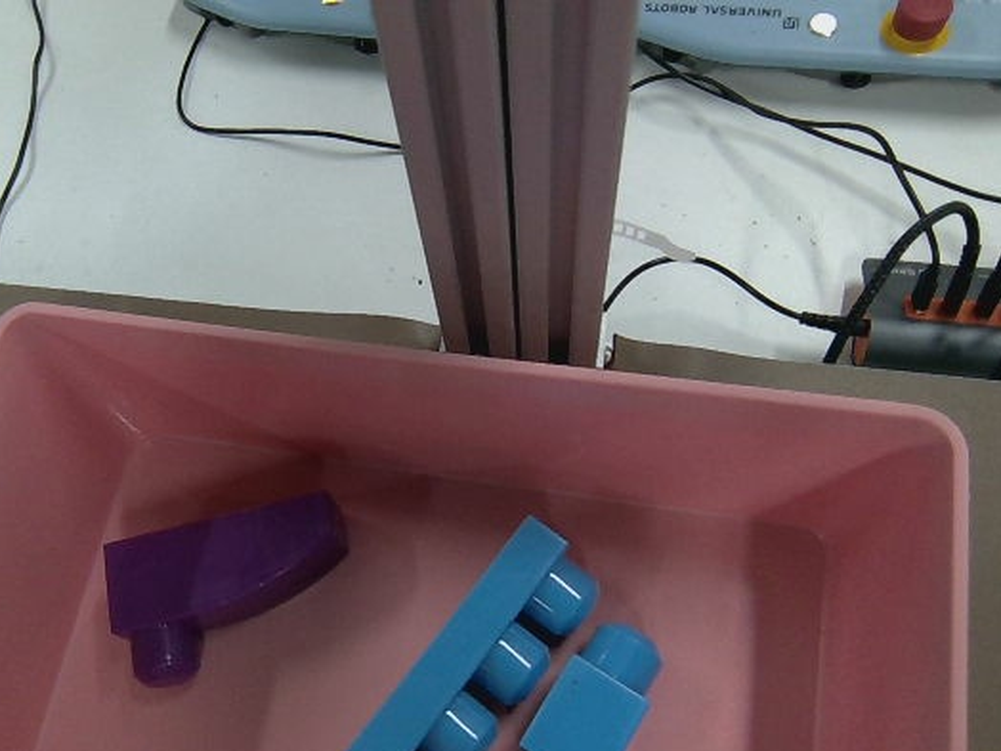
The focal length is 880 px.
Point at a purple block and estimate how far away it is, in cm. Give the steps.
Location: (182, 581)
Opposite edges: (111, 620), (334, 566)
Size in the image = √((334 − 111)² + (620 − 566)²) = 229 px
True size ≈ 9.0 cm
Depth = focal length × true size / size in the image = 880 × 9.0 / 229 = 34.6 cm
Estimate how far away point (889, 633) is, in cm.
27.7
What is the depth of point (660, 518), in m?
0.361
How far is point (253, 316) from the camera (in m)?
0.426
